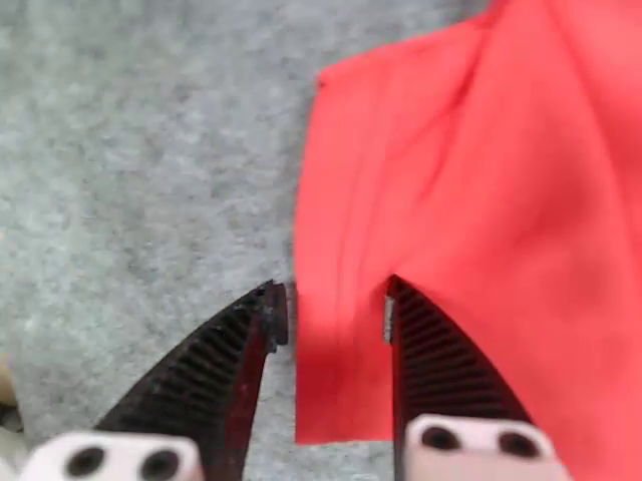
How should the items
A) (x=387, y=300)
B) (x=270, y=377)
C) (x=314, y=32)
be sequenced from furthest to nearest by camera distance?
(x=270, y=377) → (x=387, y=300) → (x=314, y=32)

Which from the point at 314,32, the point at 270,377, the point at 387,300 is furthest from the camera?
the point at 270,377

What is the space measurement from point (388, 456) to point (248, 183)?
4.24 inches

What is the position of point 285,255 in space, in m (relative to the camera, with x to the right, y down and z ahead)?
(-0.008, 0.006, 0.121)

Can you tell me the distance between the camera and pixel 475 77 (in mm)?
96

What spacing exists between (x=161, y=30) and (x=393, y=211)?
0.213 ft

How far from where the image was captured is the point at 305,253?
11.5 centimetres

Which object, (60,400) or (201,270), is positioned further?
(60,400)

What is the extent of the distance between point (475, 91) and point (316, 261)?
5.4 centimetres

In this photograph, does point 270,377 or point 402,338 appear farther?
point 270,377

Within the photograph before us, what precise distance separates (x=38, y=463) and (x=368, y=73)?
0.303ft

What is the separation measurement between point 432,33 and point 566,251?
0.059m

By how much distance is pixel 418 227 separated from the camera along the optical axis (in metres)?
0.111

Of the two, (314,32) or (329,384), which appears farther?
(329,384)

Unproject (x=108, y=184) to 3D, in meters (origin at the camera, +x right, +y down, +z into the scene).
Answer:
(-0.052, -0.012, 0.115)

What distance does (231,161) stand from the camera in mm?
109

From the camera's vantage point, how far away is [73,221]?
12.1 cm

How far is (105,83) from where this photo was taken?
4.05 inches

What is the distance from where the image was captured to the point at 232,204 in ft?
0.377

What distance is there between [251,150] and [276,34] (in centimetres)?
2.6

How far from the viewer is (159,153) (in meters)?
0.110

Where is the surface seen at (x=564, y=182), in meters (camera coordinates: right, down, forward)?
(0.055, -0.011, 0.101)

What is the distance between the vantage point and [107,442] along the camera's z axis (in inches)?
2.89
